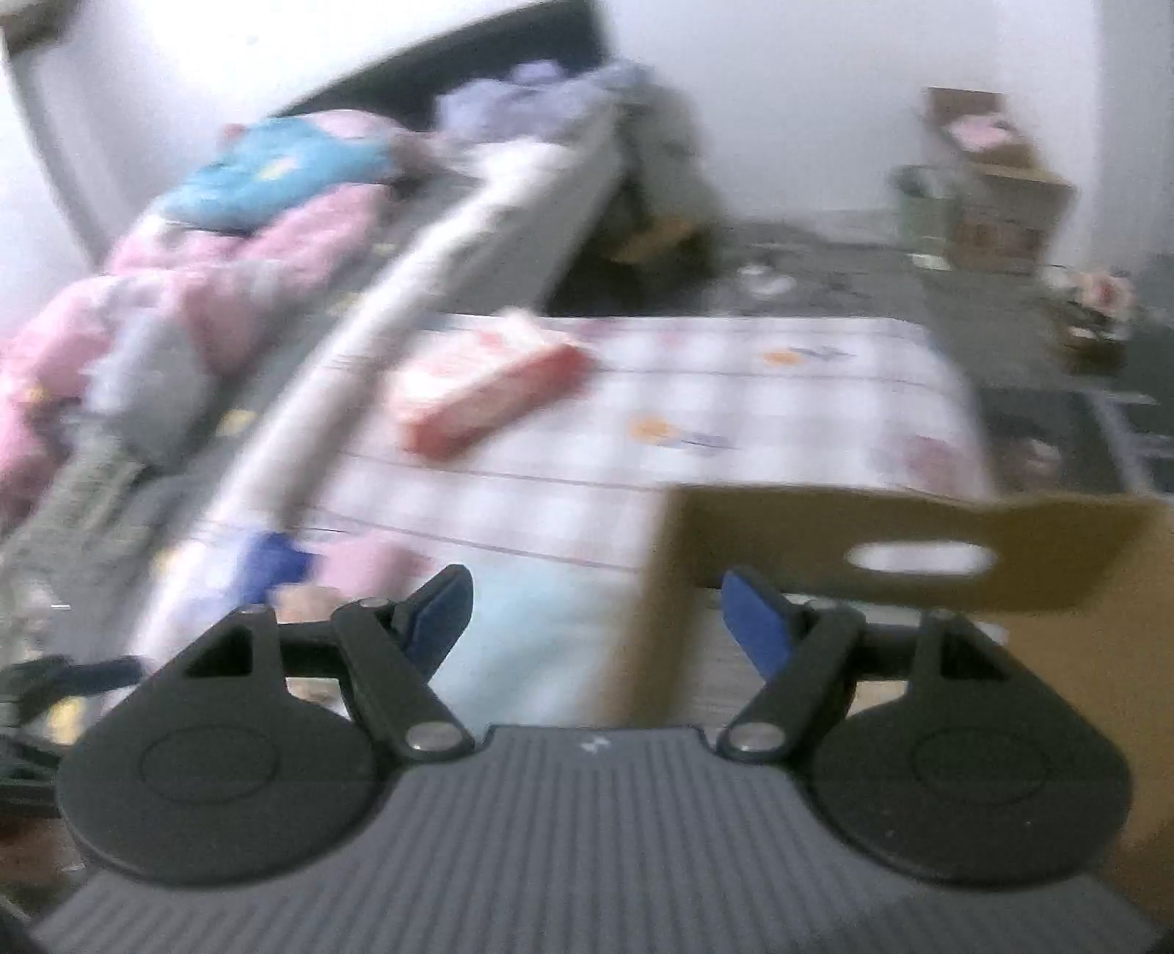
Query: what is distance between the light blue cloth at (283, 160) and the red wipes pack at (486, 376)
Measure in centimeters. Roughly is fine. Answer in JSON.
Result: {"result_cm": 103}
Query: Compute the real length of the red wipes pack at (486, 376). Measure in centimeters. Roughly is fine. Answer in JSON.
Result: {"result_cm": 18}
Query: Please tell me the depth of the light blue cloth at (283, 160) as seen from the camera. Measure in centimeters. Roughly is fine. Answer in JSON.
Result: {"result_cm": 100}
